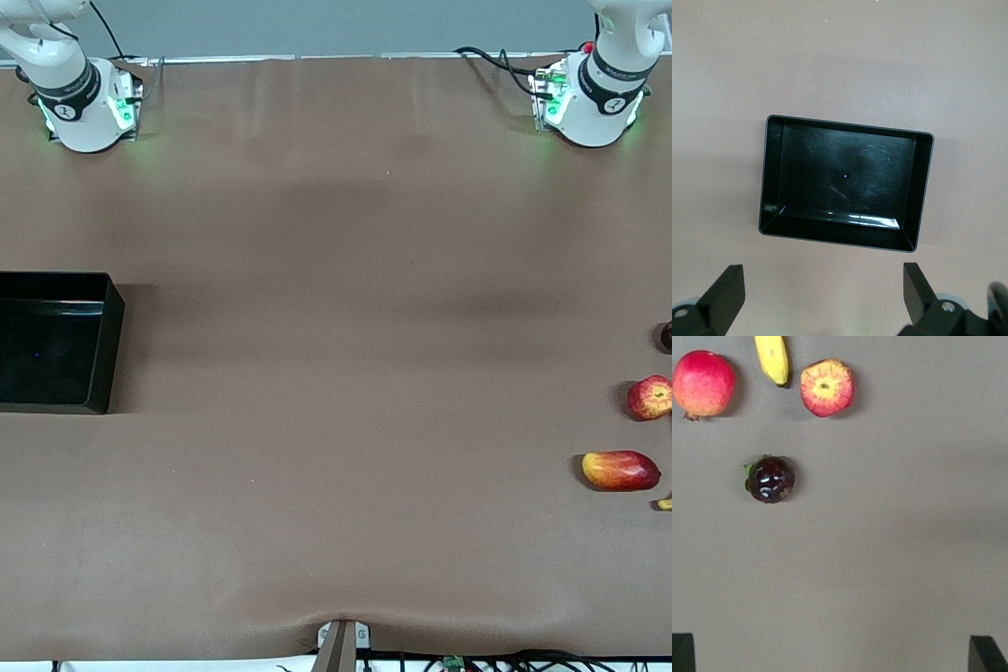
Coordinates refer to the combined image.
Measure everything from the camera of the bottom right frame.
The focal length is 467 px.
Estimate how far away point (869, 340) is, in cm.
59.8
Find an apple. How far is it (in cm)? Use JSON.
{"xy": [826, 388], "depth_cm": 54.7}
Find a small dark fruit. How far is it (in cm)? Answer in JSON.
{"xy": [769, 480], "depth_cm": 58.6}
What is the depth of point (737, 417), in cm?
61.8
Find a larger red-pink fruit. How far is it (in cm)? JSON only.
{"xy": [703, 385], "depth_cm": 54.6}
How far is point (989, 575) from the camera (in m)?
0.656
